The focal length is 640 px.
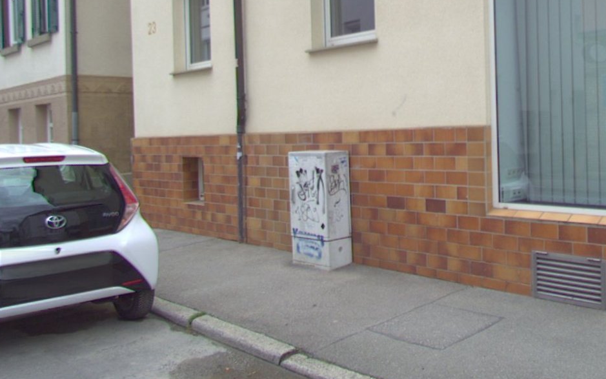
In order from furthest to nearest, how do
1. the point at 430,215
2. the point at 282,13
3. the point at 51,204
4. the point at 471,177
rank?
1. the point at 282,13
2. the point at 430,215
3. the point at 471,177
4. the point at 51,204

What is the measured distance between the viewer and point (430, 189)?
5705 millimetres

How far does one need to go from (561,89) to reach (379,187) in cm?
195

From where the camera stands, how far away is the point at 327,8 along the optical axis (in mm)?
6990

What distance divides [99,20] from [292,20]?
719 centimetres

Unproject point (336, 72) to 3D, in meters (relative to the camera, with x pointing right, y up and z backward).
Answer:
(0.35, 1.17, -6.62)

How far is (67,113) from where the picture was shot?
42.2 ft

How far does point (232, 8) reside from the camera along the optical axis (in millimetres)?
8124

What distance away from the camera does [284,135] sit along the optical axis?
288 inches

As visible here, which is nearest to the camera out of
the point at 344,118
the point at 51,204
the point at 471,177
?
the point at 51,204

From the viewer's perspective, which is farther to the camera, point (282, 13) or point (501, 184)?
point (282, 13)

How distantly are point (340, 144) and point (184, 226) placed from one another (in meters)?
3.47

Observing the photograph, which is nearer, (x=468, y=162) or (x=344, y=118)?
(x=468, y=162)

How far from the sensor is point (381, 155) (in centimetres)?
613

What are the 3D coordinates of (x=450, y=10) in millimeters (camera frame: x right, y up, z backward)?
(1284, 1514, -5392)

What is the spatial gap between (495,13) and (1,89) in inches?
540

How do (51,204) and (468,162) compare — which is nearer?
(51,204)

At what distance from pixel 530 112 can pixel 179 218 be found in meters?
5.39

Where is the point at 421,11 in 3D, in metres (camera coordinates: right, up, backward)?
(1.07, 1.56, -5.66)

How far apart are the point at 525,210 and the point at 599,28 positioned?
1546 millimetres

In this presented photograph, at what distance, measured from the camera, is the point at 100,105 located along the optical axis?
13196 mm

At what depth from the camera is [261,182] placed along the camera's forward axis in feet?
25.3

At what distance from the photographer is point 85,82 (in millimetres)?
12968
